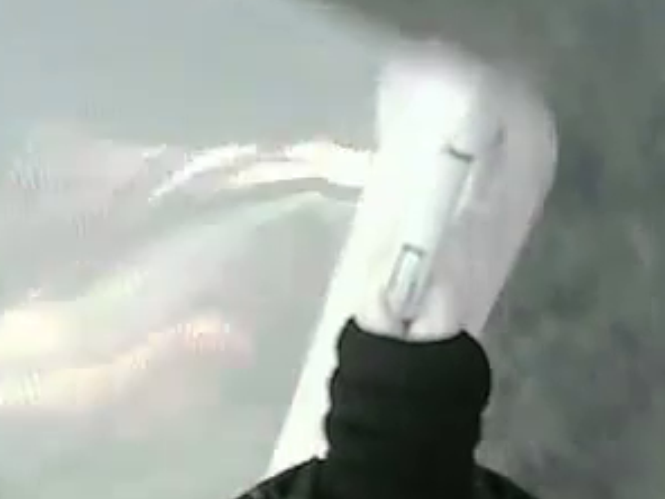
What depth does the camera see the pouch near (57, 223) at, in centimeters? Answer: ~25.4 centimeters
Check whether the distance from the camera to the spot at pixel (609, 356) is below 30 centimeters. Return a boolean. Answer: true
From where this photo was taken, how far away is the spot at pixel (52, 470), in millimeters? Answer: ~238 millimeters
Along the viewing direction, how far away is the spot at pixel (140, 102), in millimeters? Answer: ~256 millimeters
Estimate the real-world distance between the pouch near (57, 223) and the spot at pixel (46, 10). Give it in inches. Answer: ~2.2 inches
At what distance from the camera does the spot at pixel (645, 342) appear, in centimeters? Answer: ~20.3 centimeters
